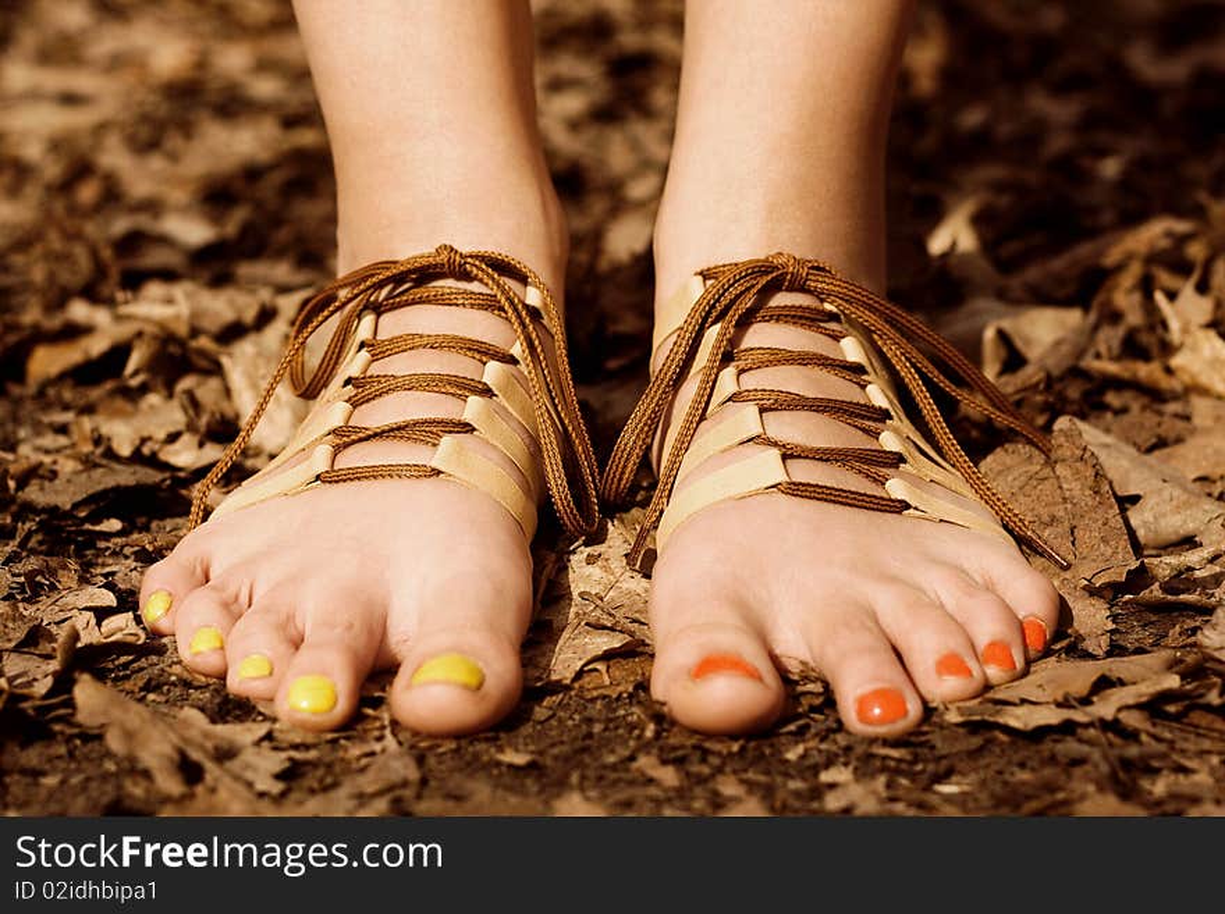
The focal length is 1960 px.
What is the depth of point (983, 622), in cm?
46.4
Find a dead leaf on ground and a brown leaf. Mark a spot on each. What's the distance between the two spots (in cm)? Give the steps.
Dead leaf on ground: at (171, 747), depth ≈ 43.4 cm
Brown leaf: at (1068, 519), depth ≈ 52.5 cm
Gap in the image plane ≈ 22.5 cm
Depth gap = 52.5 - 43.4 = 9.1 cm
Total distance = √(gap in the image plane² + depth gap²) = √(22.5² + 9.1²) = 24.3 cm
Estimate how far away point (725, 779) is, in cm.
43.1
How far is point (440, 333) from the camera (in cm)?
54.1
